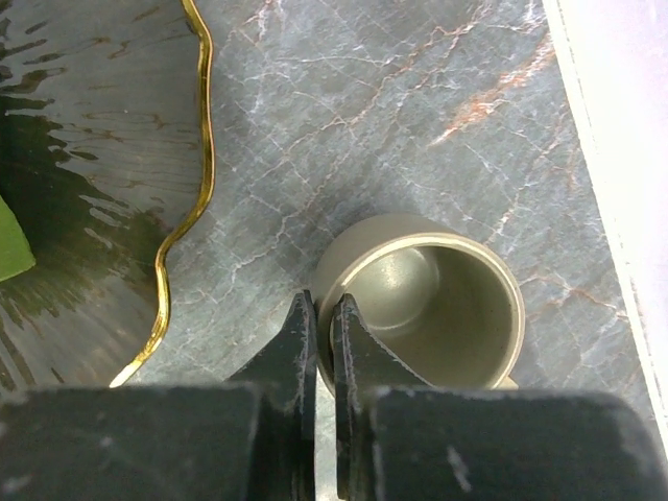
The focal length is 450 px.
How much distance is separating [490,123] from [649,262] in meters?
0.133

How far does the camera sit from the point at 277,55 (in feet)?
0.554

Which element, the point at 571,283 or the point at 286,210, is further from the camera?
the point at 571,283

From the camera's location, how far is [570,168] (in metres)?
0.209

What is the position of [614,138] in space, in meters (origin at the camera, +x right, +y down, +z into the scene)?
(0.138, -0.055, 0.222)

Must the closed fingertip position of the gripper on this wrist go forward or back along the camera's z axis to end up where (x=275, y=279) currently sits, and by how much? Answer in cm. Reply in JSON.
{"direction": "forward", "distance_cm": 3.4}

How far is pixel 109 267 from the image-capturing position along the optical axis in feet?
0.469

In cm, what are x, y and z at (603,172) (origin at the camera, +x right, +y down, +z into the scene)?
(13.1, -3.8, 21.9)

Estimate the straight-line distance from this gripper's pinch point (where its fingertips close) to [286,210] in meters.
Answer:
0.048

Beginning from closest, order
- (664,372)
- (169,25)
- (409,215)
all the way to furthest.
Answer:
(169,25), (409,215), (664,372)

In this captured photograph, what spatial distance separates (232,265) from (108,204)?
0.053 meters

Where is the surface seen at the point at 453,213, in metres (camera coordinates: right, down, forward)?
(0.052, -0.016, 0.198)

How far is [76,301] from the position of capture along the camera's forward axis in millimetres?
148

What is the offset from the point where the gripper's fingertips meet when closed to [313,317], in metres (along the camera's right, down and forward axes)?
(-0.003, 0.000, -0.032)

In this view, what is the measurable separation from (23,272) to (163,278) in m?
0.051

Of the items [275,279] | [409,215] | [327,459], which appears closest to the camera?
[327,459]

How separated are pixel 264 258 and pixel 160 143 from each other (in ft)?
0.209

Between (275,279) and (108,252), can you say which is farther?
(275,279)

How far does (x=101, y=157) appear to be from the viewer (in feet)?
0.447

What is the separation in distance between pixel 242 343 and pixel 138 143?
0.294ft

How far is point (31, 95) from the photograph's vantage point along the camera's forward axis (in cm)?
13.3

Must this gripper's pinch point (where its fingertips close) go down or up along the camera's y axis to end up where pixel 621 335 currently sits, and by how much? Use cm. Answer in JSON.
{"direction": "down", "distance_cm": 2.7}

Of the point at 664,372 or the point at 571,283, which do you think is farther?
the point at 664,372

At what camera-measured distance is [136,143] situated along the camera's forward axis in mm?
134

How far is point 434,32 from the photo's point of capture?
0.182m

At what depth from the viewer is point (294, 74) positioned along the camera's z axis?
6.75 inches
